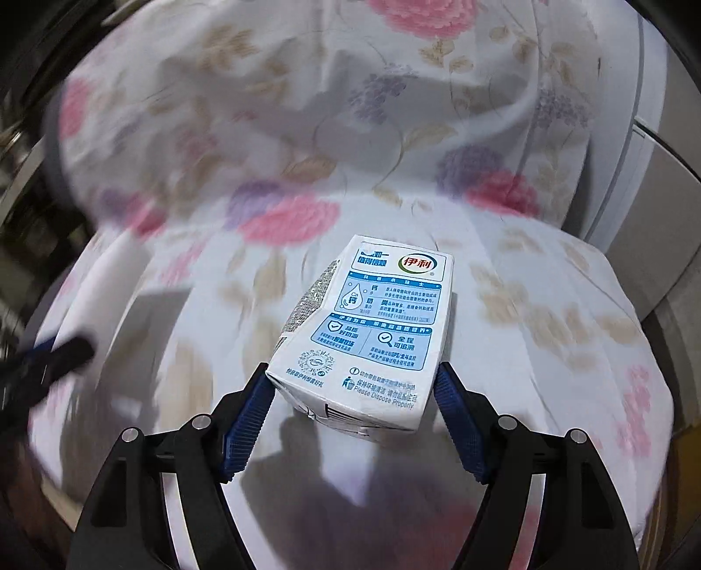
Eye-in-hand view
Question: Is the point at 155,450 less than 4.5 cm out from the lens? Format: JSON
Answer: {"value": false}

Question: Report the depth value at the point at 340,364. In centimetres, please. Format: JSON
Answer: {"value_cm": 10.6}

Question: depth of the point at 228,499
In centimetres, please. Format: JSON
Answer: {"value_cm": 12.2}

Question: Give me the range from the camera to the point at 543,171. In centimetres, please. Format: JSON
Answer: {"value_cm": 22.3}

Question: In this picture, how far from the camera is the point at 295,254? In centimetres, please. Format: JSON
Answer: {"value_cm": 25.7}

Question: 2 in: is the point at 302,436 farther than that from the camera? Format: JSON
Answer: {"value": true}

